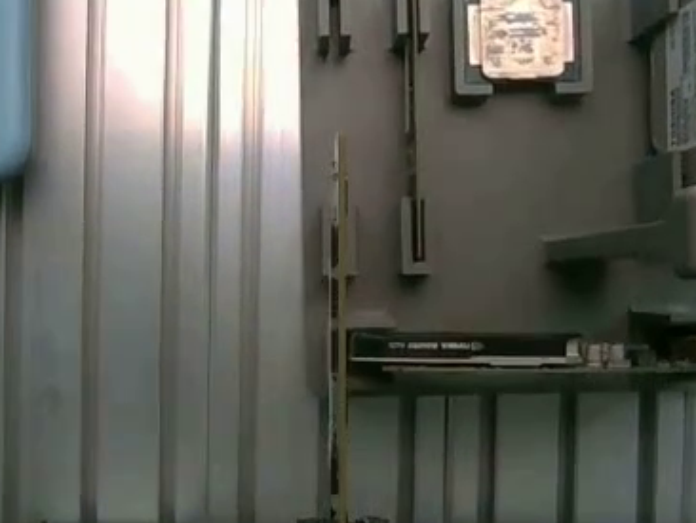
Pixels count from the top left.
Q1. What's the difference between how far point (444, 65) is and how far the expansion card seen at (539, 354) is from the camera? A rough figure will do. Reply in plain English.
A1. Around 7 cm deeper.

Q2. What's the difference between how far point (668, 115) is and how far point (691, 276) is from the camera? A rough figure will do. Reply in plain English.
A2. Around 11 cm deeper.

Q3. Estimate the camera's range to the fixture block seen at (501, 261). A rough figure will do. Reply in plain English.
A3. It's roughly 37 cm from the lens.

